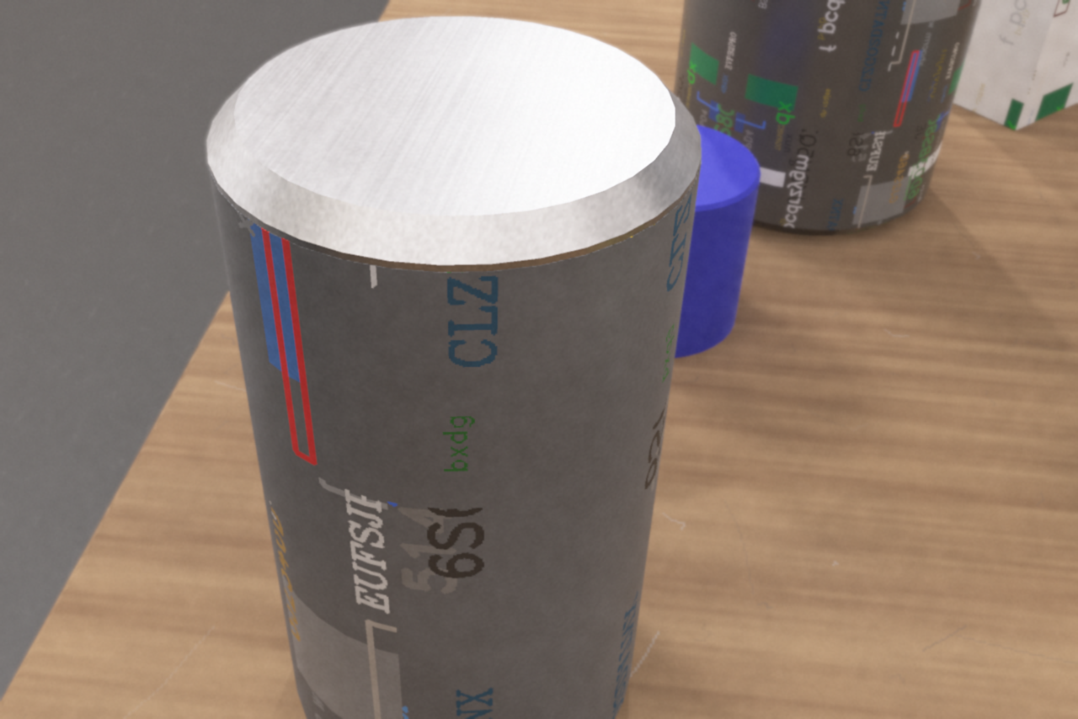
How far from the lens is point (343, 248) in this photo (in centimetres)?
12.8

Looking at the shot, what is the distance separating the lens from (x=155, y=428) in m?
0.277

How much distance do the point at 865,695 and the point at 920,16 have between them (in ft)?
0.610

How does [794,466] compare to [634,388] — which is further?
[794,466]

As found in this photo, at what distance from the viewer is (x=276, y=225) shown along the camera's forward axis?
131 mm

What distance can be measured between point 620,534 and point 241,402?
144 mm

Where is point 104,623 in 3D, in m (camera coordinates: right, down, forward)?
(-0.089, 0.054, 0.231)

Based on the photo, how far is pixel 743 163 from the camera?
0.959 ft

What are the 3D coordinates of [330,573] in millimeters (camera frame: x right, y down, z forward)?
(-31, 32, 168)

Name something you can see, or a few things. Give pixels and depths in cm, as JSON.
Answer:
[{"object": "can", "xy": [457, 355], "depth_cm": 13.5}]

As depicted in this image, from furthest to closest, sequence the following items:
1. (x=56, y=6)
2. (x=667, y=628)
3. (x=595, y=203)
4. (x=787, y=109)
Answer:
(x=56, y=6), (x=787, y=109), (x=667, y=628), (x=595, y=203)

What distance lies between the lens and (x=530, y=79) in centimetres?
15.6

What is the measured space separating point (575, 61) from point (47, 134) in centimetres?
186.0

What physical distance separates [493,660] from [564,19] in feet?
1.209

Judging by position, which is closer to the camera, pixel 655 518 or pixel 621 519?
pixel 621 519

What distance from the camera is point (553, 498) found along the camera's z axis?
15.5cm

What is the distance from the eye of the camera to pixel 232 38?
6.980 ft

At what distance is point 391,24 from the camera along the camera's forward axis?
0.169 metres
